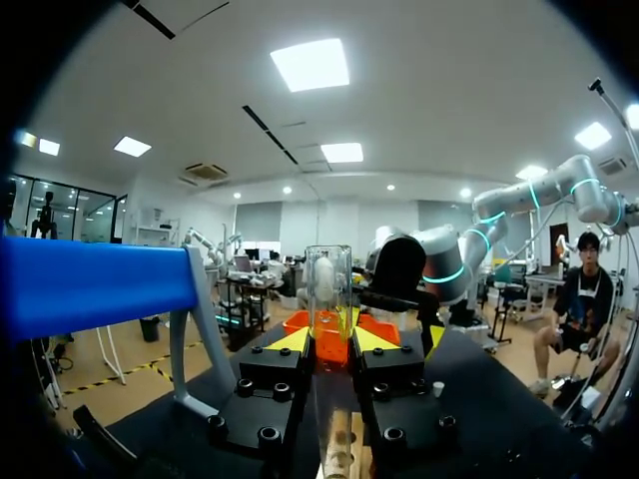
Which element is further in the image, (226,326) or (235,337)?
(226,326)

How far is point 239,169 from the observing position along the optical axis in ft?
11.653

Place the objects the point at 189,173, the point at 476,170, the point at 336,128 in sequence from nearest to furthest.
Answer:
the point at 336,128
the point at 476,170
the point at 189,173

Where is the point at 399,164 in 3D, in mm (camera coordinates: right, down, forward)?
(1232, -1517, 3396)

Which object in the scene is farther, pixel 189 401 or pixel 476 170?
pixel 476 170

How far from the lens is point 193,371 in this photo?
129.5 cm

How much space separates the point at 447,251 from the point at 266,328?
8.817ft

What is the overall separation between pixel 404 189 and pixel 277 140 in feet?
9.760

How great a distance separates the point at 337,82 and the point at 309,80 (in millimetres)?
263

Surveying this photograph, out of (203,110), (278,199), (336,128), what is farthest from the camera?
(278,199)

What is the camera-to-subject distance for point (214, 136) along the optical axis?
2316 millimetres

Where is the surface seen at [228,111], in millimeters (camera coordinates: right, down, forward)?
(-1169, -1592, 1842)

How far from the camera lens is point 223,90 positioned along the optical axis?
4.831ft

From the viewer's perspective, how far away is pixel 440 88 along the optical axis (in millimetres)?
1412

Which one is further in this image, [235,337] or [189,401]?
[235,337]

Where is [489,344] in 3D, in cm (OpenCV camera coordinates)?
(170.9, 101.8, 162.5)

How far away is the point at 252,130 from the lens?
2335 mm

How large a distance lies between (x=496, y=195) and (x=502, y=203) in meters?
0.035

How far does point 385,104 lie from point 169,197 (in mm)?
4595

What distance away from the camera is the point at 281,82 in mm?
1514

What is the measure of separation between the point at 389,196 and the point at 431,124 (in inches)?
116.60

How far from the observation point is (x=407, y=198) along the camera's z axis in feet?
16.550

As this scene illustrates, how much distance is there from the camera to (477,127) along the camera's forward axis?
6.093 feet
